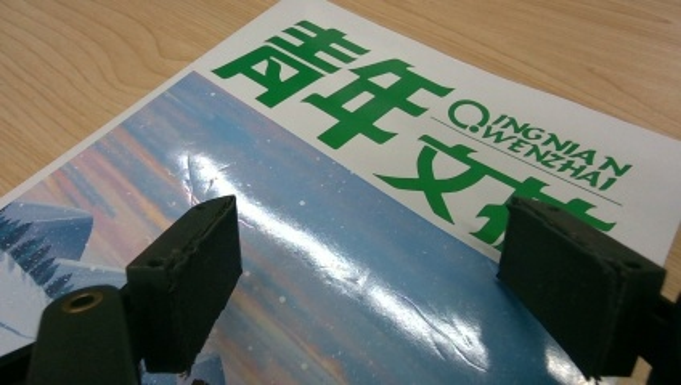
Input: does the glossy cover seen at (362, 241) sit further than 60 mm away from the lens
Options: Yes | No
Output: Yes
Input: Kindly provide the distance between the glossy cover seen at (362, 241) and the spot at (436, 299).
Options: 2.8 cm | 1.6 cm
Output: 2.8 cm
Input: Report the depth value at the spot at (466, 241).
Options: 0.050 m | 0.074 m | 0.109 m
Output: 0.109 m
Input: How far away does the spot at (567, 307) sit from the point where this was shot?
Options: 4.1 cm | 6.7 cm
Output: 6.7 cm
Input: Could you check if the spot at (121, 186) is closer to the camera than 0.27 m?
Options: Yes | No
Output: Yes
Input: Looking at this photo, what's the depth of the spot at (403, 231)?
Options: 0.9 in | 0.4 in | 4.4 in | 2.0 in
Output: 4.4 in
